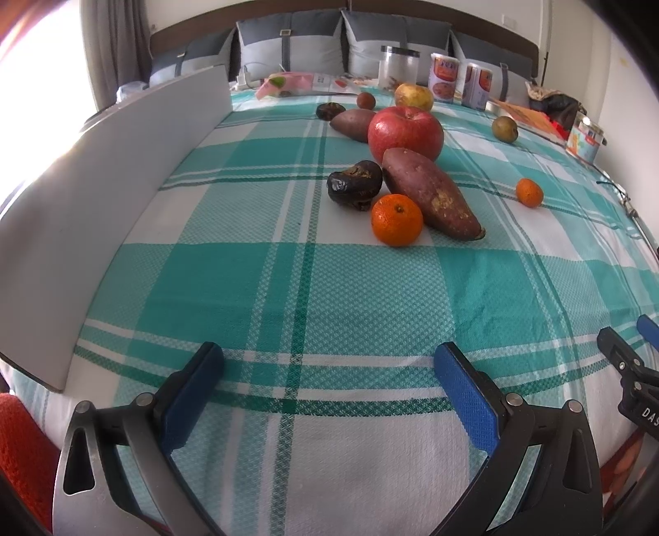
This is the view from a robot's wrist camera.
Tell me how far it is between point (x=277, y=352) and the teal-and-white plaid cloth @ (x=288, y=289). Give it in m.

0.036

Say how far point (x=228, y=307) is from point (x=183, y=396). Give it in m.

0.063

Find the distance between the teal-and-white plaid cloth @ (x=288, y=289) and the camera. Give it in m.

0.135

